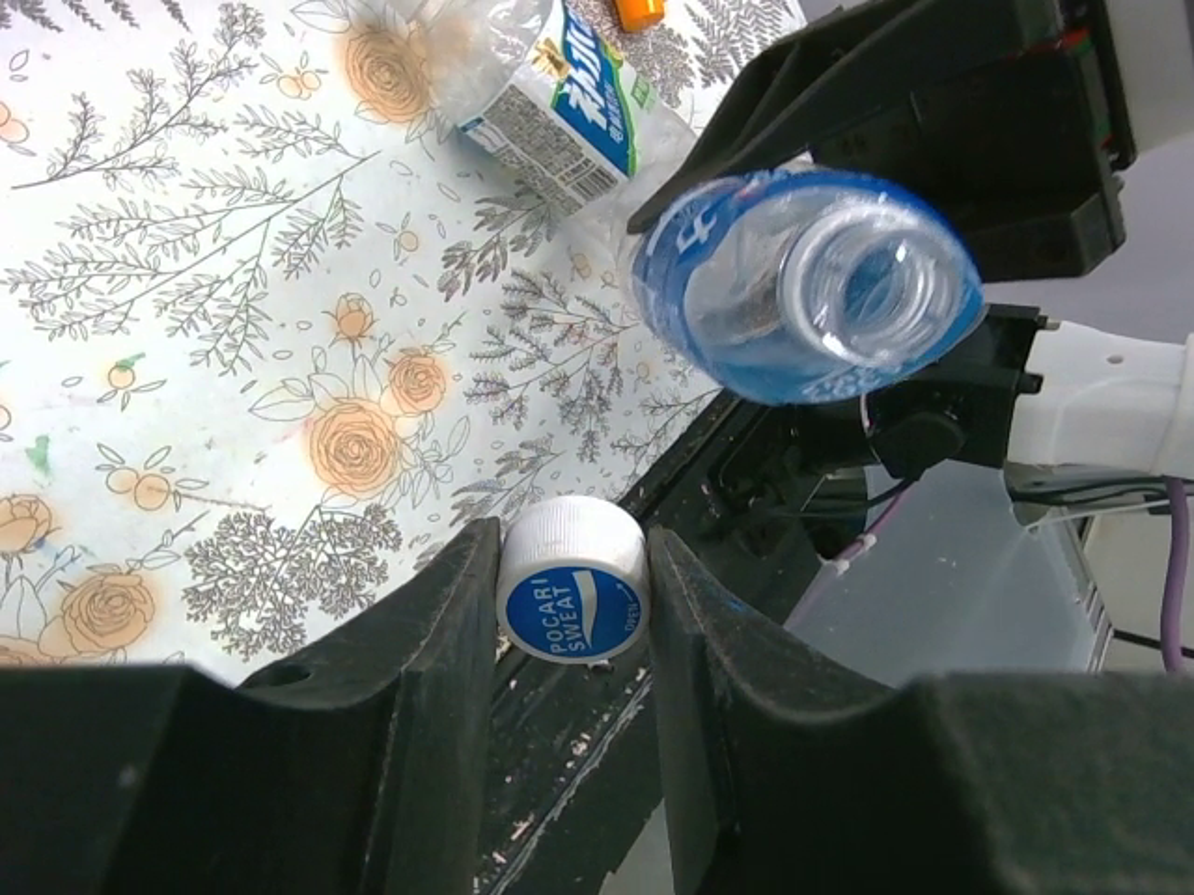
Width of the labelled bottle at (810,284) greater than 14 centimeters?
No

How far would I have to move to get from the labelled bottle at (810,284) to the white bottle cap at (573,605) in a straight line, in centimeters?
Approx. 7.8 centimeters

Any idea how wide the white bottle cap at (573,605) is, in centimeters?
Approx. 2.6 centimeters

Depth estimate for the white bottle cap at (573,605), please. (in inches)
Approx. 5.2 inches

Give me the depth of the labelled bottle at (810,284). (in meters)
Approx. 0.146 meters

